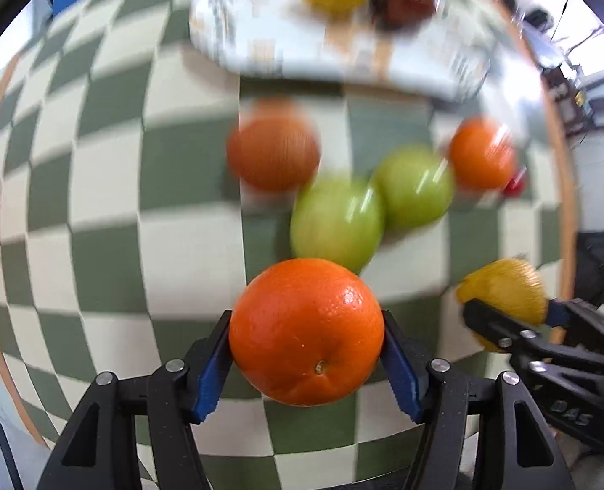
I'm trying to tell which is farther from the camera, the surface at (188, 214) or the dull orange fruit at (274, 153). Answer in a sentence.

I think the surface at (188, 214).

Estimate the true distance between the pale oval tray at (236, 41) and the dull orange fruit at (274, 153). Tell me briefly.

Roughly 5.1in.

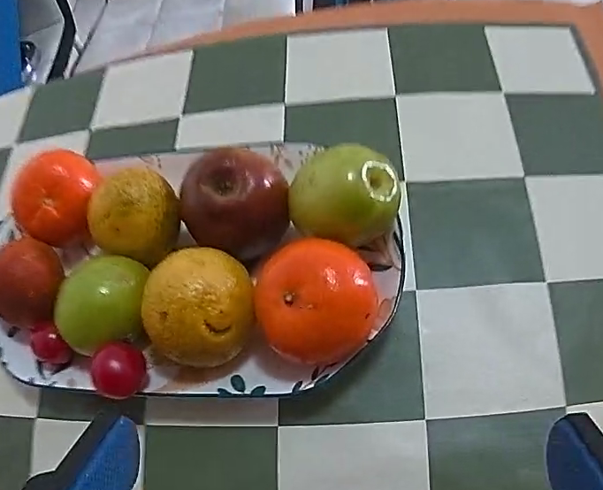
Estimate the true distance between the surface at (100, 228) and the patterned oval plate at (390, 300). Tell me briefly.

Roughly 6.5in.

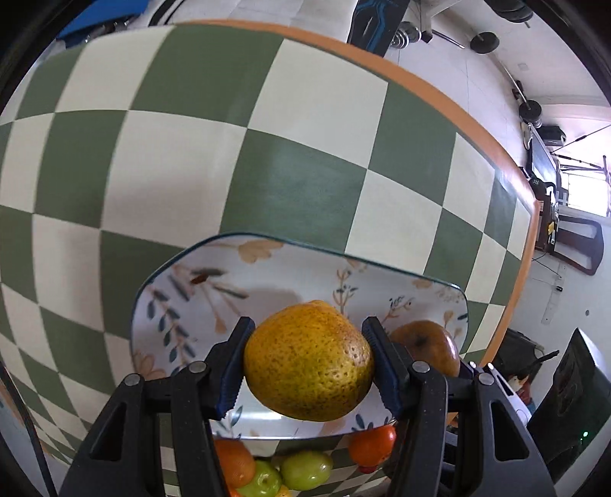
Estimate the true distance between the yellow-green speckled citrus at (308, 361) and the brown fruit at (426, 346). Tell me briefly.

Roughly 3.3in.

